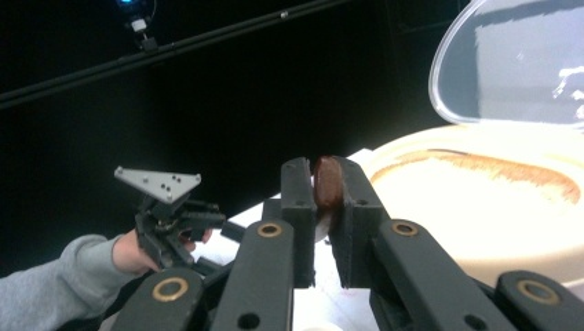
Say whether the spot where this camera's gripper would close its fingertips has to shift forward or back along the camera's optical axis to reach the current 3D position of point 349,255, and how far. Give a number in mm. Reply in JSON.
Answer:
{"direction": "back", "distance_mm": 32}

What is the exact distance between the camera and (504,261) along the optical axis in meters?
0.16

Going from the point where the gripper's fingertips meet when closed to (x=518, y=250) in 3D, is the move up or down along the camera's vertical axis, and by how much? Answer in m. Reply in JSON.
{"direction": "down", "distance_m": 0.038}

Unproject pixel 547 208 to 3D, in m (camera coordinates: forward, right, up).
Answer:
(0.193, 0.167, -0.028)

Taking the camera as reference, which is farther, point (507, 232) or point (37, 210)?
point (37, 210)

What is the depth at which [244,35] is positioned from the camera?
119.7 cm

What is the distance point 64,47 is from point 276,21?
2.480 feet

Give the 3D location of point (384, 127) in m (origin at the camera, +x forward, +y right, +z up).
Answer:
(1.626, 0.513, 0.210)

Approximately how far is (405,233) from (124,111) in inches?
48.65

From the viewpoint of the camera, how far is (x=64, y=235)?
1.13 meters

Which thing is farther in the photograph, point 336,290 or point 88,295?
point 88,295

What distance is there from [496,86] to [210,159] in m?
1.15

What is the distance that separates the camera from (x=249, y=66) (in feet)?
4.08

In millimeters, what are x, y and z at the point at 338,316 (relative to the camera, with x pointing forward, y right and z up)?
(328, 52, -166)

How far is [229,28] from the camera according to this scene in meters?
1.17

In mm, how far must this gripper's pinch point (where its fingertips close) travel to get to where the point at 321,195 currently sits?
21

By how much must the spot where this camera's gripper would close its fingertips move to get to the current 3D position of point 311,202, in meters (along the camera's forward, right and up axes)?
(-0.030, -0.003, -0.002)

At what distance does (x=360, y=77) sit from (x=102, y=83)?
1106mm

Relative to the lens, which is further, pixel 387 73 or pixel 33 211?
pixel 387 73

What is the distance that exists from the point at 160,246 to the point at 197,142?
0.94 meters

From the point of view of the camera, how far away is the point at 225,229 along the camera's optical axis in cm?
42.9

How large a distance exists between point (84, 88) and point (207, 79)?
0.42 meters

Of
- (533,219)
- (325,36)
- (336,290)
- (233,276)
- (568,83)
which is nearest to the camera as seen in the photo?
(233,276)

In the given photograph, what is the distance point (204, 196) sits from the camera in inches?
51.90

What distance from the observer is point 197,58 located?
3.780ft

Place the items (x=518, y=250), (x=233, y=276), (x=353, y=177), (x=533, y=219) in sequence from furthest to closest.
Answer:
1. (x=533, y=219)
2. (x=518, y=250)
3. (x=353, y=177)
4. (x=233, y=276)

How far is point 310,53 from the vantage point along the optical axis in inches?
52.57
